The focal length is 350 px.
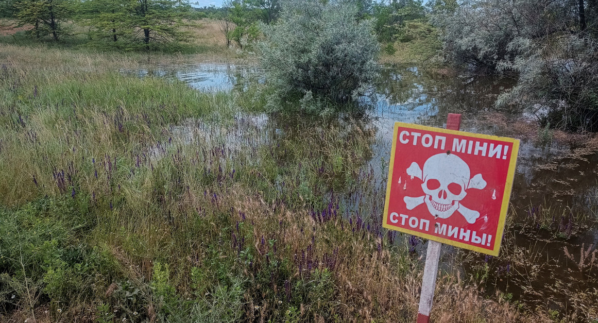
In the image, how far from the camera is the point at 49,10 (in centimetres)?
2409

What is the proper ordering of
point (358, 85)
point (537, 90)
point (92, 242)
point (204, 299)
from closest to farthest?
1. point (204, 299)
2. point (92, 242)
3. point (537, 90)
4. point (358, 85)

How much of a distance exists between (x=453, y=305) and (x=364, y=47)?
25.1 feet

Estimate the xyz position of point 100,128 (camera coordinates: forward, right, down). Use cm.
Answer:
(611, -344, -57)

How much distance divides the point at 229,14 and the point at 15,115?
2291 centimetres

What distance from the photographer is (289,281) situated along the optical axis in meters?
2.70

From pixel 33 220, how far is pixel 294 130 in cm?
524

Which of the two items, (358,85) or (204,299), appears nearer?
(204,299)

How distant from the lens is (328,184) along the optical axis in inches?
201

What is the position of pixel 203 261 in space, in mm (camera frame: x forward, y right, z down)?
(2920, -788, 827)

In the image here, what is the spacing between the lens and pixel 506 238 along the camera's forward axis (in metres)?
3.77

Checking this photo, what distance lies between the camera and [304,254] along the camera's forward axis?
2.89 meters

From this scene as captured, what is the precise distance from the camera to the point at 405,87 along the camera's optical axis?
41.3ft

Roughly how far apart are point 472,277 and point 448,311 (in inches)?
27.6

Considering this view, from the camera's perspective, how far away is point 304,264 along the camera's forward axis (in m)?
2.83

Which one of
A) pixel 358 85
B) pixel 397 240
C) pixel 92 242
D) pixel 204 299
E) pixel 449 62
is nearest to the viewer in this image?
pixel 204 299

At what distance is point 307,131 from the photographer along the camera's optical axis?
751cm

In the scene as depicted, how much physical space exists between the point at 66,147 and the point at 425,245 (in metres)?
5.03

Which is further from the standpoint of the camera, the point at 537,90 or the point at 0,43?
the point at 0,43

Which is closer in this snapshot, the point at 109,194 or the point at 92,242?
the point at 92,242

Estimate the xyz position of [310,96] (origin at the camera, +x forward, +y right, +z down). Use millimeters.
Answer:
(8773, 294, -1613)

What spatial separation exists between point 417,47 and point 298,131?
13.3m

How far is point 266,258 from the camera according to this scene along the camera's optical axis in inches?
113
